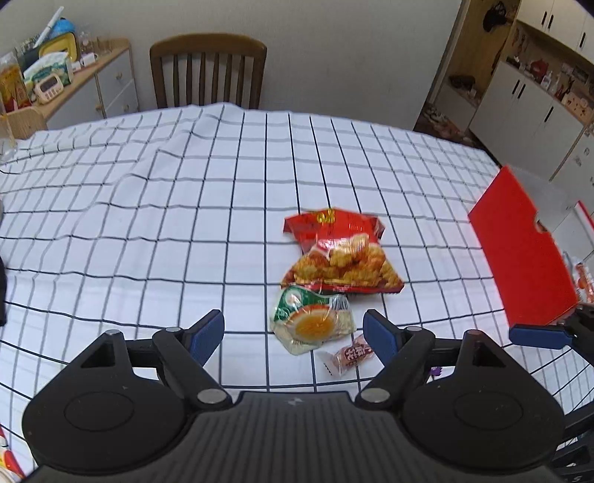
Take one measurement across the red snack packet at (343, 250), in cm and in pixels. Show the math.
Real size ≈ 7.0 cm
Edges: (342, 291), (345, 211)
Size in the image = √((345 − 342)² + (291 − 211)²) = 80 px
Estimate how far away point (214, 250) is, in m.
0.270
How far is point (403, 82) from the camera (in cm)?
100.8
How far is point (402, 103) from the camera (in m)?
1.101
